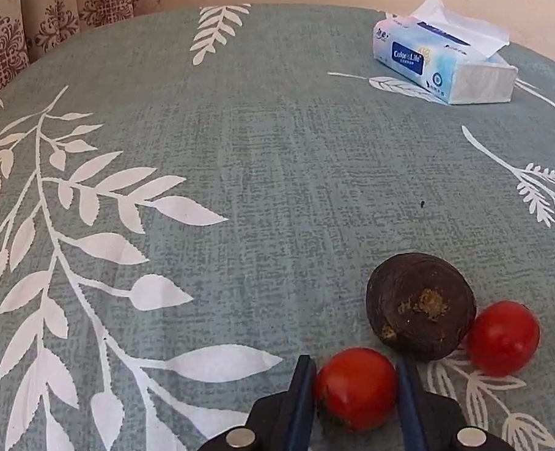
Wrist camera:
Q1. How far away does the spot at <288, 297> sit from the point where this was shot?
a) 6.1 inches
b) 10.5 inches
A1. a

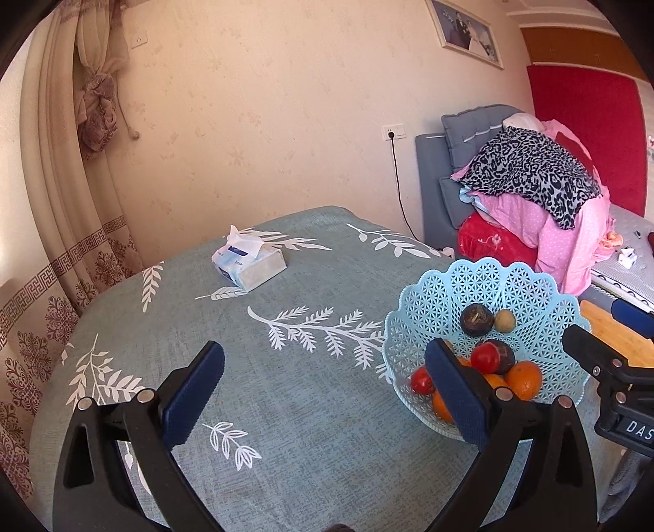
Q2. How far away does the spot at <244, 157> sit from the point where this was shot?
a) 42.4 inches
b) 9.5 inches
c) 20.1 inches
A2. a

